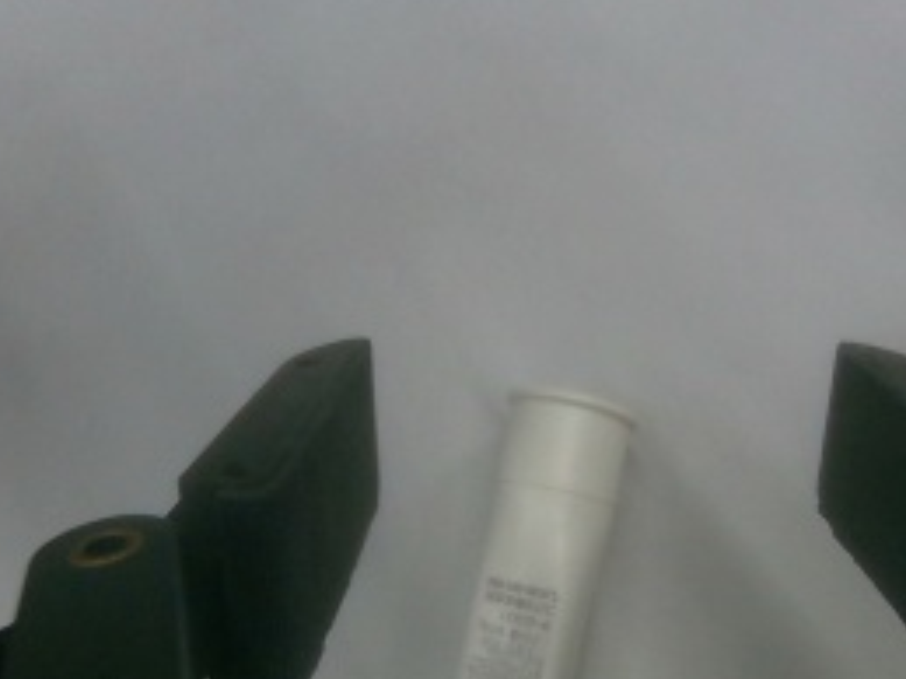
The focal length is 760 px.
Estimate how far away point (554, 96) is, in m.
0.199
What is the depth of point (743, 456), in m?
0.158
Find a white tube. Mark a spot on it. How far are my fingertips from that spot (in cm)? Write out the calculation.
Where the fingertips would meet: at (590, 398), depth ~ 11.2 cm
White tube: at (571, 428), depth ~ 14.2 cm
Ahead = object depth - fingertip depth = 14.2 - 11.2 = 3.0 cm
Right of the fingertips ~ -0.1 cm
Down from the fingertips ~ 0.8 cm
Straight-line distance = sqrt(ahead**2 + right**2 + down**2) = sqrt(3.0**2 + (-0.1)**2 + 0.8**2) = 3.1 cm
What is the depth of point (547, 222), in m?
0.186
